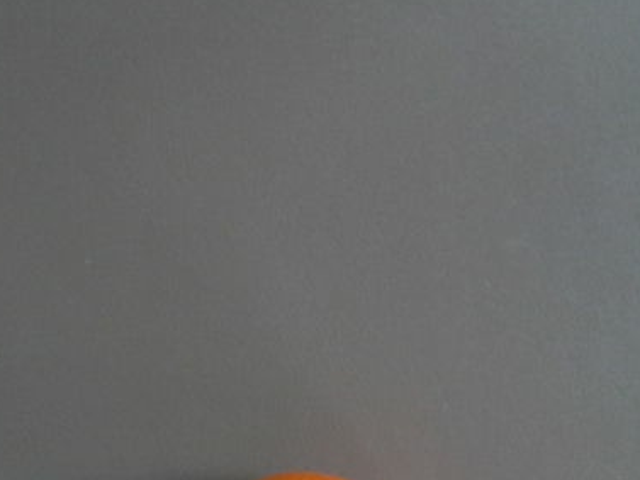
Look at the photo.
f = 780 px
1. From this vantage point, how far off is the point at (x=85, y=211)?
About 0.192 meters.
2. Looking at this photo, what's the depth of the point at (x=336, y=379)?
About 0.192 meters.
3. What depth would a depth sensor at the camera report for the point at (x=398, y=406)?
About 0.192 meters.
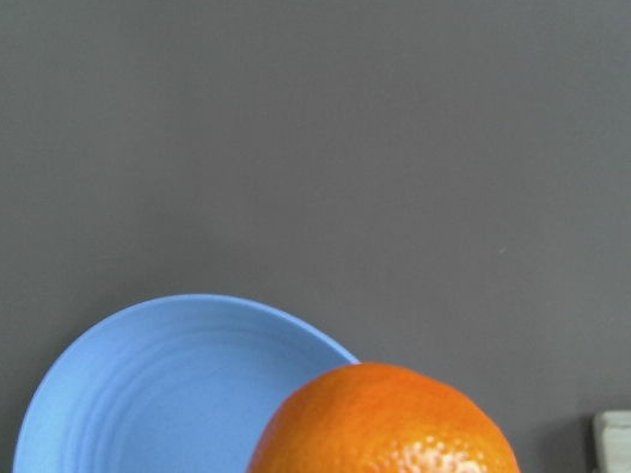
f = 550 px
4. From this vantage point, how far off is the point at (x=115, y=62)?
About 0.307 meters.
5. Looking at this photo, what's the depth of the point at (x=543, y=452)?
About 0.256 meters.
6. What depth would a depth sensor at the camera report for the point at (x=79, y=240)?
About 0.317 meters.
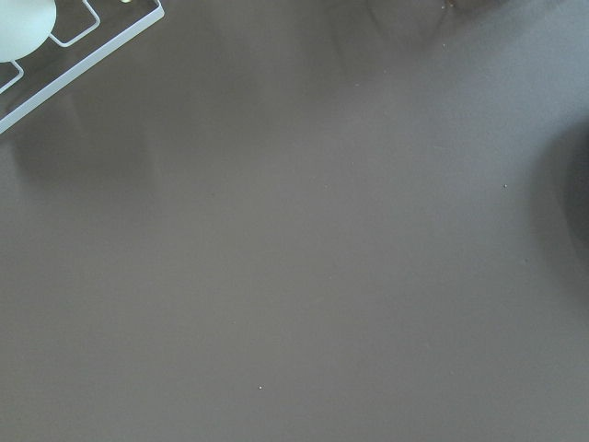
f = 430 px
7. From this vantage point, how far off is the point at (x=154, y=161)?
About 0.404 meters.
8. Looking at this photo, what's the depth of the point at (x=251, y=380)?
About 0.385 meters.
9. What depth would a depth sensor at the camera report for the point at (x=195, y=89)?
About 0.414 meters.
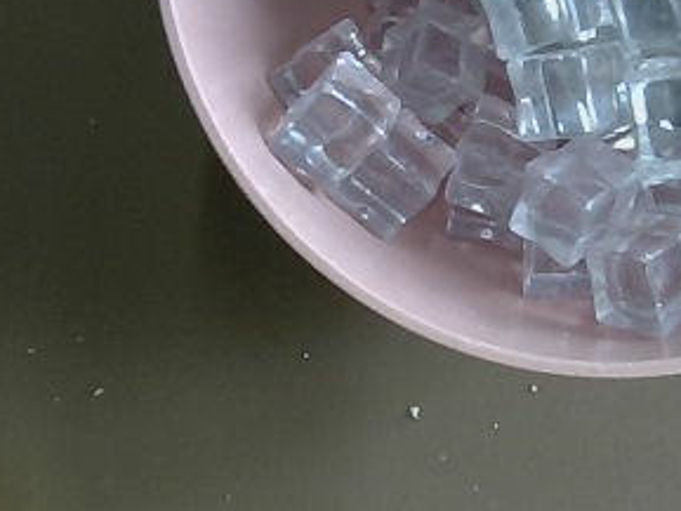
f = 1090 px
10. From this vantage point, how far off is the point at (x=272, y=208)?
About 0.242 meters.
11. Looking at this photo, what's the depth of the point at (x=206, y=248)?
About 0.344 meters.
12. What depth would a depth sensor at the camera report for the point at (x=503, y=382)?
About 0.336 meters.
